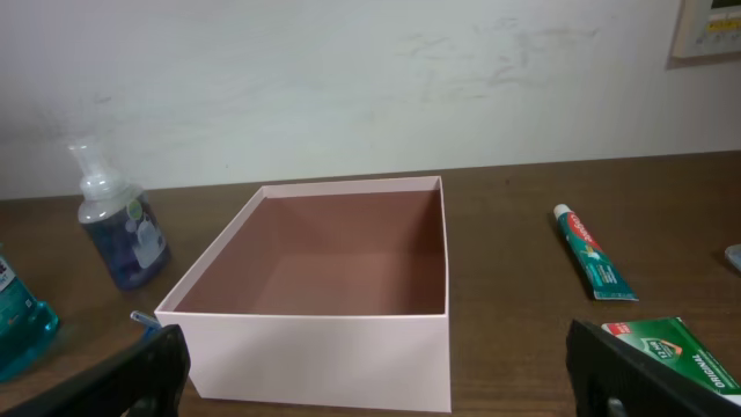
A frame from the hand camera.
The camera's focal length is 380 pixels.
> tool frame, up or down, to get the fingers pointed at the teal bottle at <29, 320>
In the gripper's own frame, pointing straight at the teal bottle at <29, 320> requires the gripper to move down.
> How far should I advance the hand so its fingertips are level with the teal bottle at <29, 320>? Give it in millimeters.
202 mm.
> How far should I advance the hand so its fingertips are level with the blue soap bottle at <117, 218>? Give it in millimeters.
289 mm.
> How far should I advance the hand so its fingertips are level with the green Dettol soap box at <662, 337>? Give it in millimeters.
124 mm.
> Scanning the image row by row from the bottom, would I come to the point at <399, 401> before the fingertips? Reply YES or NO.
YES.
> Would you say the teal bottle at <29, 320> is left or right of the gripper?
Hmm, left.
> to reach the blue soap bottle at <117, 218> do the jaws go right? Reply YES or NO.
NO.
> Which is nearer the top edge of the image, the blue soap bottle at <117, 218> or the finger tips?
The blue soap bottle at <117, 218> is nearer the top of the image than the finger tips.
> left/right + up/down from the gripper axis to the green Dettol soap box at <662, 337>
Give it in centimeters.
The alignment correction needed for the green Dettol soap box at <662, 337> in the tool frame is 20.1 cm to the right and 11.5 cm down.
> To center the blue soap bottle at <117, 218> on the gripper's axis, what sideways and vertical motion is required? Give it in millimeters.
To line the gripper up with the blue soap bottle at <117, 218> in its own frame, it should move 273 mm to the left and 108 mm down.
